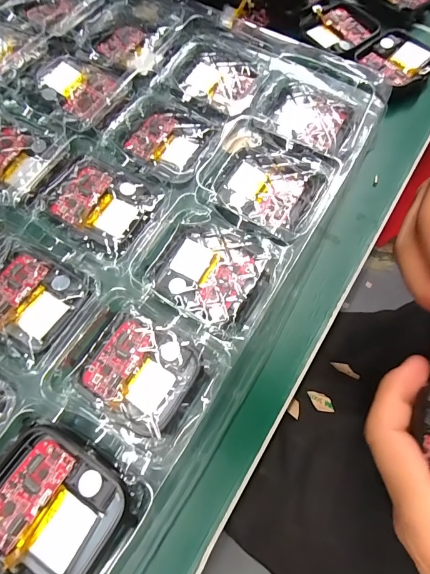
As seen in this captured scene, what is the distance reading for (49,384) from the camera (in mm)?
130

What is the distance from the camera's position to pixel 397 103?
0.205 metres

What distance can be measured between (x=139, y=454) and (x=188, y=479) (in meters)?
0.023

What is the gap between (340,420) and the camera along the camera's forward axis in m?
0.227

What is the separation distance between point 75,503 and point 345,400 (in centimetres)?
19.0

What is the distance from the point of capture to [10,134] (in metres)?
0.174

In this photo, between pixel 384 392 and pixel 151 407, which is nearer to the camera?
pixel 151 407

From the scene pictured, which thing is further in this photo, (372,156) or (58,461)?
(372,156)

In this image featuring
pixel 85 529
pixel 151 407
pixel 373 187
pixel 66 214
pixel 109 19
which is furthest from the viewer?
pixel 109 19

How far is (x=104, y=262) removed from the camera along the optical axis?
0.145 m

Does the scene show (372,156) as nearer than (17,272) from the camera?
No

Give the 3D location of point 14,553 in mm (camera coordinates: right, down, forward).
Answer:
(-60, 79, 105)

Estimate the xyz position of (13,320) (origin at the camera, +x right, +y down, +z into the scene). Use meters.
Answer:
(-0.082, 0.014, 0.143)

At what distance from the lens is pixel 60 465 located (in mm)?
115

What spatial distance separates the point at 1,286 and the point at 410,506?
0.190 metres

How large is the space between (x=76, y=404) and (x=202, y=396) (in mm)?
45

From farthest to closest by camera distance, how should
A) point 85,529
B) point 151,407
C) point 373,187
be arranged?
1. point 373,187
2. point 151,407
3. point 85,529

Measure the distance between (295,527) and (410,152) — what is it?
223 mm

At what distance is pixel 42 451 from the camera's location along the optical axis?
0.116m

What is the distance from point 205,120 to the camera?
0.174 meters

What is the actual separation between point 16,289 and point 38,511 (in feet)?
0.272

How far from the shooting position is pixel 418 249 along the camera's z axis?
173 mm

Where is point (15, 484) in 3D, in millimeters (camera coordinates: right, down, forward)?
(-63, 63, 112)
